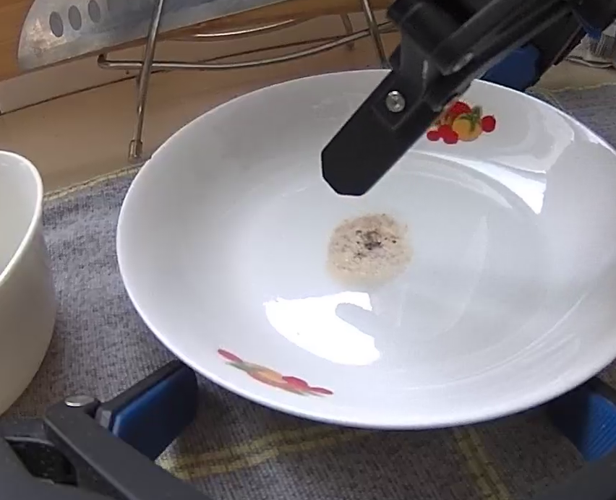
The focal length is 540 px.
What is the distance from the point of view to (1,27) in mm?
217

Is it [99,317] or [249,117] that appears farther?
[249,117]

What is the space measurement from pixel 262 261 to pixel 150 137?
0.124m

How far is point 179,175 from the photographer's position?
0.633 ft

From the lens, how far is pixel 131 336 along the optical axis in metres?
0.170

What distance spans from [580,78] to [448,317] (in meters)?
0.230

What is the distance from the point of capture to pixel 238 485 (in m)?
0.131

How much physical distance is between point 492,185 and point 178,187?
123mm

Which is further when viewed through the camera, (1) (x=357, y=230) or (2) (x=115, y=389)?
(1) (x=357, y=230)

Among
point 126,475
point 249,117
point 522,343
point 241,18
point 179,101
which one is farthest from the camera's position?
point 179,101

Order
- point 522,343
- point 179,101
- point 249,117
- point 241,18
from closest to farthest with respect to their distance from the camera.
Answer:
point 522,343, point 249,117, point 241,18, point 179,101

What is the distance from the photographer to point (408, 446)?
0.136 metres

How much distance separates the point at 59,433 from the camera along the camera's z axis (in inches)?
3.46

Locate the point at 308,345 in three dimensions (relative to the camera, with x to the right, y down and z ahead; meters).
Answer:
(0.000, 0.028, 0.158)

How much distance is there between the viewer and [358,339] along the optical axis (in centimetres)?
15.9

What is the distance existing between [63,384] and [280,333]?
0.241 ft

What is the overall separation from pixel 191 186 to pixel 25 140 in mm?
166

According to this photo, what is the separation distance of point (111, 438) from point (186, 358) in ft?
0.121

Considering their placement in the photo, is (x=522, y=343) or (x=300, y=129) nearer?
(x=522, y=343)

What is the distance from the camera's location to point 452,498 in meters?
0.123

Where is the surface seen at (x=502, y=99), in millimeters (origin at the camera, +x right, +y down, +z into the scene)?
(84, -66, 216)

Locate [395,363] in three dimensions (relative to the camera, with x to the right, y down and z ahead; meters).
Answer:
(0.025, 0.033, 0.151)

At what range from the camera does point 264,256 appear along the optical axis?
0.187 m
